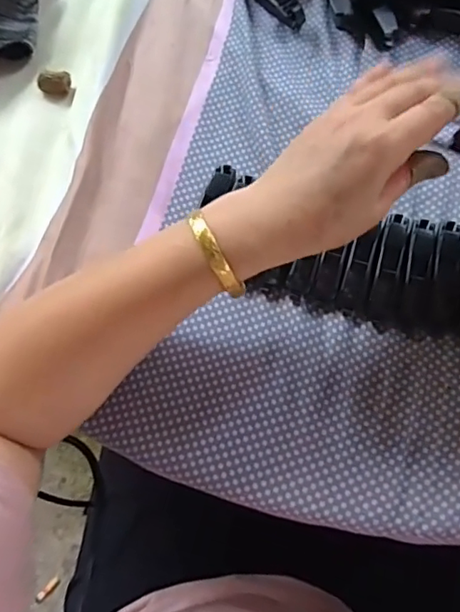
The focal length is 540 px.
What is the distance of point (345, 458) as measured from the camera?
1.080 ft

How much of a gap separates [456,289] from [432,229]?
0.045 m

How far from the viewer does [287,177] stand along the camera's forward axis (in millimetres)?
272

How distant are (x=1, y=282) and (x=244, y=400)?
7.48 inches

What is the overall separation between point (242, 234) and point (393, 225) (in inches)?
4.99

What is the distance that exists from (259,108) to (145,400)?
227 mm

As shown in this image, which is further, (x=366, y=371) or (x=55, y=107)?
(x=55, y=107)

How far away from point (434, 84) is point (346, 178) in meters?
0.076

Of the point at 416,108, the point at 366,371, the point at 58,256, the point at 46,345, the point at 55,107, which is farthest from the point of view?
the point at 55,107

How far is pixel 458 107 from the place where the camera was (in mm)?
261

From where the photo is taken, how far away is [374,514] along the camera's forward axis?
1.049 feet

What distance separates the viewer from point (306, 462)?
1.087ft

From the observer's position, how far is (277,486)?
331 millimetres

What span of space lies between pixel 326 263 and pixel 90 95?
230 millimetres

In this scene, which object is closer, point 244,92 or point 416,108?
point 416,108

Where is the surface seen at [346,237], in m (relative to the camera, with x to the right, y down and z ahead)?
(0.062, -0.036, 0.279)

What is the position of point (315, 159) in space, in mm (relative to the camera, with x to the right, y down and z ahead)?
(44, -75, 266)

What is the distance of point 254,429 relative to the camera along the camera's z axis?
34.2 centimetres

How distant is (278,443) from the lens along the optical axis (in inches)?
13.27

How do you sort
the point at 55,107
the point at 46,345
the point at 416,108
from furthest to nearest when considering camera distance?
the point at 55,107, the point at 46,345, the point at 416,108

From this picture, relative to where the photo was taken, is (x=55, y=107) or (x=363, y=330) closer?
(x=363, y=330)

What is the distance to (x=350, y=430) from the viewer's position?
333mm

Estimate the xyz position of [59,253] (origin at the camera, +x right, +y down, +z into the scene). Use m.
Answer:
(-0.117, -0.038, 0.384)
